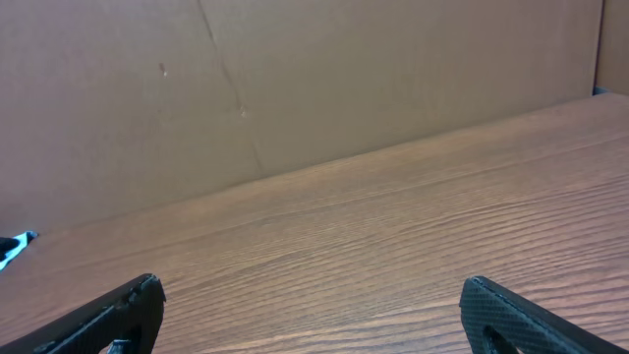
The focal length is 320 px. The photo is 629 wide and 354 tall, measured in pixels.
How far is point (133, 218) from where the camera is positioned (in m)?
0.65

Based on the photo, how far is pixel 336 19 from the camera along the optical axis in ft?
1.75

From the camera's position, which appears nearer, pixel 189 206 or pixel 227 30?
pixel 227 30

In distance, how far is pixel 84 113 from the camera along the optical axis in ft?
1.88

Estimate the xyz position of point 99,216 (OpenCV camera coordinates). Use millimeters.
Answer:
(-454, 88, 677)

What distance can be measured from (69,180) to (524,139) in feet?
2.78

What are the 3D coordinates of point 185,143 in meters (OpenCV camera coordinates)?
(-0.243, -0.063, 0.612)

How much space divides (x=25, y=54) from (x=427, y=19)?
0.67 meters

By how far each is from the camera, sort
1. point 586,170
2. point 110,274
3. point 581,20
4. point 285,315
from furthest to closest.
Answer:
1. point 581,20
2. point 110,274
3. point 586,170
4. point 285,315

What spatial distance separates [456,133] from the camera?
60.8 cm

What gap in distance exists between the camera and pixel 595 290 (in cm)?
26.4

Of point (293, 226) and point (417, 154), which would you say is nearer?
point (293, 226)

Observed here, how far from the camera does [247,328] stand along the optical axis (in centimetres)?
32.3

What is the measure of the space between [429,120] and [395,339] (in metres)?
0.46

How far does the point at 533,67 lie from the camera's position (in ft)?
1.92

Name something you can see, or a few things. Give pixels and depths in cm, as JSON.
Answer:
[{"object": "cardboard wall", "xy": [294, 80], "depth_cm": 57.4}]

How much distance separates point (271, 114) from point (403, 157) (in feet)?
0.84

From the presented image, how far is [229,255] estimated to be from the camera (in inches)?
17.59
